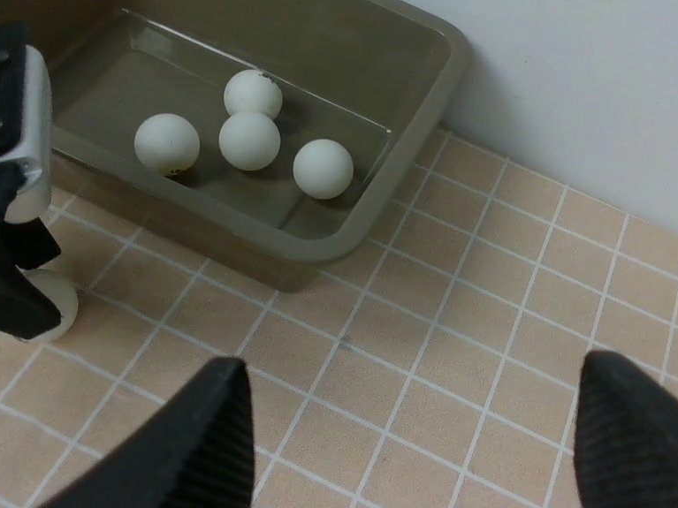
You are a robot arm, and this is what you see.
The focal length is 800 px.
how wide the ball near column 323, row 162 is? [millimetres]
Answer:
40 mm
